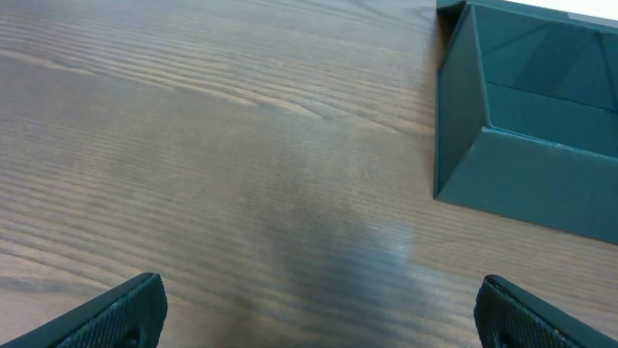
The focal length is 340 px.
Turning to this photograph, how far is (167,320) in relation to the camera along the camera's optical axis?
0.644 feet

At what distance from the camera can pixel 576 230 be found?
248 millimetres

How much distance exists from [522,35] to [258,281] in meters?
0.329

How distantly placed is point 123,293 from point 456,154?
0.736ft

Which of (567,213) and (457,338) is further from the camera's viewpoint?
(567,213)

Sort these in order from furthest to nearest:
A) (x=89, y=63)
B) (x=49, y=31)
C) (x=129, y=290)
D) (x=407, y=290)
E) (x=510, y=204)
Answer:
(x=49, y=31) > (x=89, y=63) > (x=510, y=204) > (x=407, y=290) > (x=129, y=290)

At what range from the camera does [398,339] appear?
0.199m

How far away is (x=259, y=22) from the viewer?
0.404 metres

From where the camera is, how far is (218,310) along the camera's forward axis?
0.201 metres

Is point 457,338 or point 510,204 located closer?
point 457,338

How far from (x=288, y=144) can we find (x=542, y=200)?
0.195m

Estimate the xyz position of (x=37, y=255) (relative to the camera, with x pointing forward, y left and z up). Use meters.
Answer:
(0.213, 0.168, -0.051)

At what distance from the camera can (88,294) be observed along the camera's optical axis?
0.202 metres

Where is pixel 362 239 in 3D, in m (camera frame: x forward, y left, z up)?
(0.238, -0.037, -0.046)

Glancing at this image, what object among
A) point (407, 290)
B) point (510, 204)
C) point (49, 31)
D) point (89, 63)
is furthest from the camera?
point (49, 31)

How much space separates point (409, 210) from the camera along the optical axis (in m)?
0.256

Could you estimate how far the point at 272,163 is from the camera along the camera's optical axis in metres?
0.273

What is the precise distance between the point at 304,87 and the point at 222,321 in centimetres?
22.5

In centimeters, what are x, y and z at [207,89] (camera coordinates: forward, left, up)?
(32.1, 9.5, 8.0)

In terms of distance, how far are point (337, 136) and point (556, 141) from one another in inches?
8.38

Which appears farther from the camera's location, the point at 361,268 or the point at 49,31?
the point at 49,31

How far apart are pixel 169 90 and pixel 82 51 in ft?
0.358

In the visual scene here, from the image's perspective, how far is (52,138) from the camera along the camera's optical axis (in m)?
0.270
